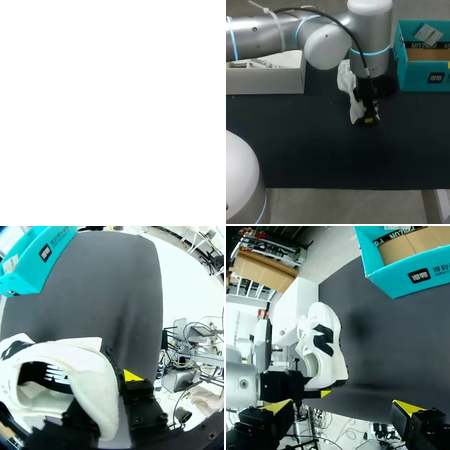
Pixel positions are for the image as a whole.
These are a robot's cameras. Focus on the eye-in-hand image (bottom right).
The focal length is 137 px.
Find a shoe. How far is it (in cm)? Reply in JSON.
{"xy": [320, 353], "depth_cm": 35.7}
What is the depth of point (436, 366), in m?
0.31
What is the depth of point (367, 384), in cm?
47.3
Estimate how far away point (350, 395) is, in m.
0.53
